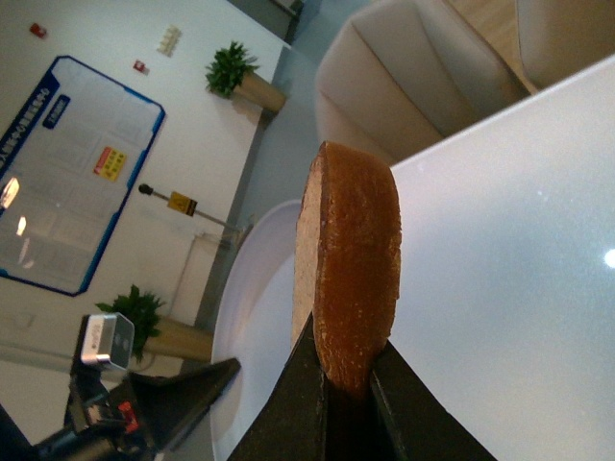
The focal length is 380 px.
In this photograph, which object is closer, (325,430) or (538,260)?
(325,430)

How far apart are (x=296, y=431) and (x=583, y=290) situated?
0.432m

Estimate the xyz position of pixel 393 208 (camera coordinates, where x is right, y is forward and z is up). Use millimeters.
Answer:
(20, 88, 6)

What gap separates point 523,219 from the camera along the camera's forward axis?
0.474m

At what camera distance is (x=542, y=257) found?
43.3 centimetres

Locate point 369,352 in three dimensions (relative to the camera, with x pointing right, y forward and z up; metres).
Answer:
(0.012, 0.076, -0.023)

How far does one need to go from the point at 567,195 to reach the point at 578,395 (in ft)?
0.720

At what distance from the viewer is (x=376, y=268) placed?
8.2cm

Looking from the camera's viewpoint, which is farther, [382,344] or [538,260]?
[538,260]

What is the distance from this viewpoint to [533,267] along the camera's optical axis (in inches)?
17.20

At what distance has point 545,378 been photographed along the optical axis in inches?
15.13

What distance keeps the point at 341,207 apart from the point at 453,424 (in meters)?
0.045

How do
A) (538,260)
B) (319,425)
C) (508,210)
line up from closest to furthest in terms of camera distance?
(319,425) < (538,260) < (508,210)

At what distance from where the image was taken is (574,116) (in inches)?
18.84

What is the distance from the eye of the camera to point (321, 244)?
8.1cm

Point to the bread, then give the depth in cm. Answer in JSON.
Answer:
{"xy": [352, 259], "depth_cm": 8.0}

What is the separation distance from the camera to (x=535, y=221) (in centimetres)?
45.9

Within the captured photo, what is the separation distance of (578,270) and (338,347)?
1.393ft
